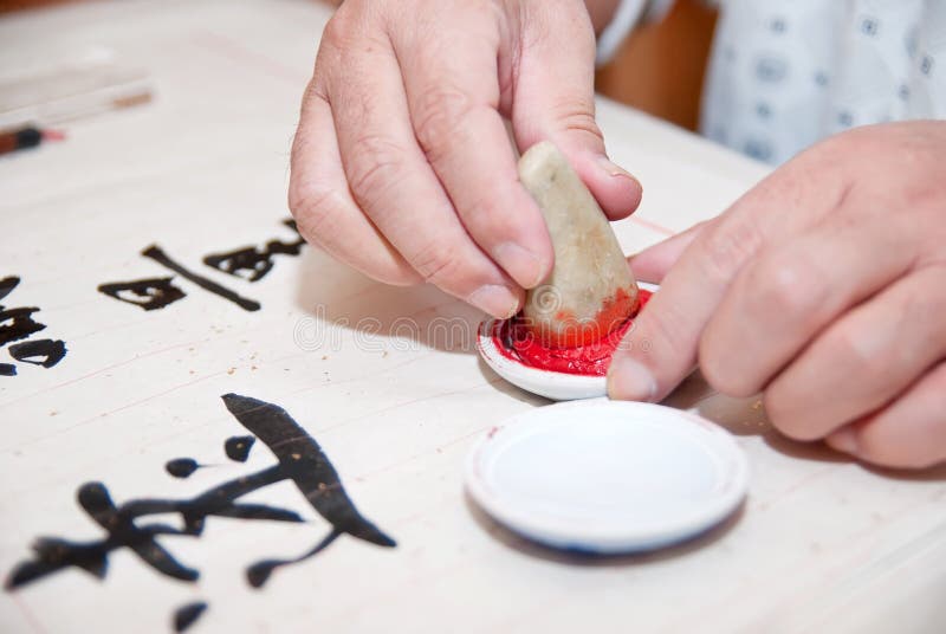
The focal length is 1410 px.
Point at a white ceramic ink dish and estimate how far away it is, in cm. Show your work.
Position in the image: (607, 474)
Edge pixels: (467, 474), (746, 477)
Size in the image = √((746 − 467)² + (477 − 474)²) = 279 px
Actual size ≈ 7.0 cm
Distance = focal length × actual size / size in the image = 1410 × 7.0 / 279 = 35.4 cm
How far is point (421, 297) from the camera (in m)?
0.482
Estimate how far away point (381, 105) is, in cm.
42.9
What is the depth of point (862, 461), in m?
0.375
